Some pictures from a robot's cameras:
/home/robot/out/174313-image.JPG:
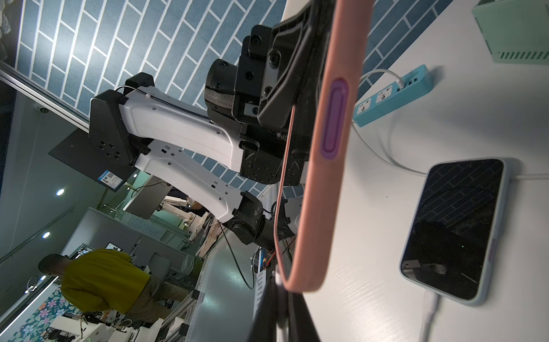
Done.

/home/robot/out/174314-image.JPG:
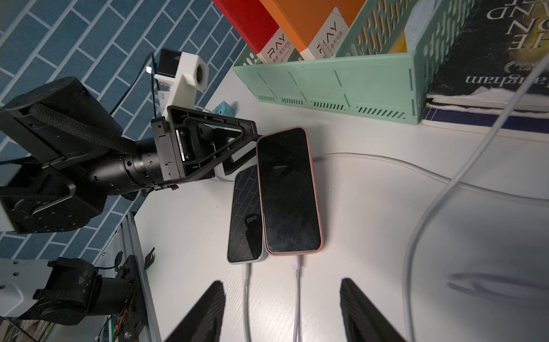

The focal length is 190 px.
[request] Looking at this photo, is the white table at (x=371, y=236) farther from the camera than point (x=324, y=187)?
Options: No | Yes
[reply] No
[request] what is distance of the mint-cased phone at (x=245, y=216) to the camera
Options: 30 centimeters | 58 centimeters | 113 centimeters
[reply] 30 centimeters
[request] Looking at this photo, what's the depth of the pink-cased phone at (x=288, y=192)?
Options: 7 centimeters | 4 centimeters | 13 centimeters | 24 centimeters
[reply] 24 centimeters
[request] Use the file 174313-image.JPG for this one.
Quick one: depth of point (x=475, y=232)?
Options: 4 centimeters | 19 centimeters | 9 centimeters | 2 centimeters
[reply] 19 centimeters
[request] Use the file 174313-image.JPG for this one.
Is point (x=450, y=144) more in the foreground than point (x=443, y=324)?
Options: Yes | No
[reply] No
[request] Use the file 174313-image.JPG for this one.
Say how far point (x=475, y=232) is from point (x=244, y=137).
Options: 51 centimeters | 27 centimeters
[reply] 27 centimeters
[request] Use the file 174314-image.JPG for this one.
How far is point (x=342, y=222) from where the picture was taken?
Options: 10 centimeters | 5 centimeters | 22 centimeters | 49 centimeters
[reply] 22 centimeters
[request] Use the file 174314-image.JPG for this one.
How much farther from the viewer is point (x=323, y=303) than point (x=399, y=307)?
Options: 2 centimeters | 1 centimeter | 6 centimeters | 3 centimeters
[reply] 3 centimeters
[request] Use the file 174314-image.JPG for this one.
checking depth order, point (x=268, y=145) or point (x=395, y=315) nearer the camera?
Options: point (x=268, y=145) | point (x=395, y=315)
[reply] point (x=395, y=315)
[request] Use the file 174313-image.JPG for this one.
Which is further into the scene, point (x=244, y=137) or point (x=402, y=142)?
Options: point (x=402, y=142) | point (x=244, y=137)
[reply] point (x=402, y=142)
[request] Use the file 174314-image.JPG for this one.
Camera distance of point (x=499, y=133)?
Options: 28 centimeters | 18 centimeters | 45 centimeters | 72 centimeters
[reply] 18 centimeters
